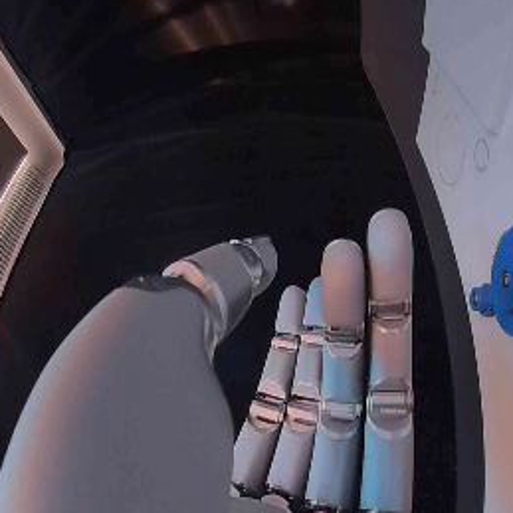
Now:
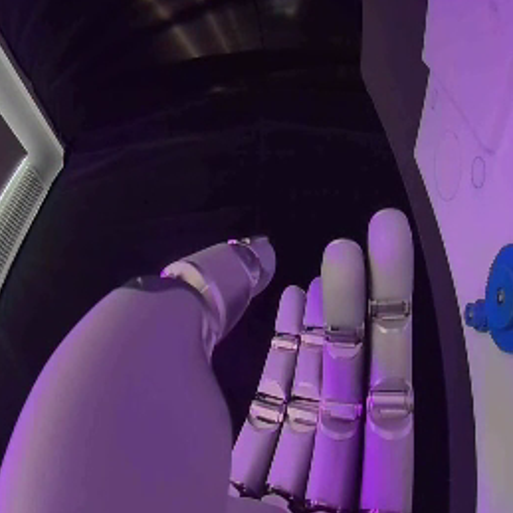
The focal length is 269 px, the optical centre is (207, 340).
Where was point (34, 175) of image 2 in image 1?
[35, 174]
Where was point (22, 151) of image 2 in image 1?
[22, 150]
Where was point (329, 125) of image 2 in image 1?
[330, 115]
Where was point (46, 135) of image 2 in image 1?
[46, 134]
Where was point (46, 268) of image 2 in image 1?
[49, 267]
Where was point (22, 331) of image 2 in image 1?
[26, 331]
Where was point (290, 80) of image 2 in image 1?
[289, 71]
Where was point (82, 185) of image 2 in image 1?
[83, 182]
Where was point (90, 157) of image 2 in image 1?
[90, 154]
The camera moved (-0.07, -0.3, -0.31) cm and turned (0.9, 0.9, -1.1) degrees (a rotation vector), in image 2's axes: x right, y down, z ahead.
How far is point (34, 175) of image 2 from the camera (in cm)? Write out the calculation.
Match in image 1: (35, 174)
Lens distortion: too large to triangulate
Estimated depth ≈ 136.0 cm
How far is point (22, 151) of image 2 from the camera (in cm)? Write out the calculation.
Match in image 1: (22, 150)
Lens distortion: too large to triangulate
Estimated depth ≈ 130.1 cm
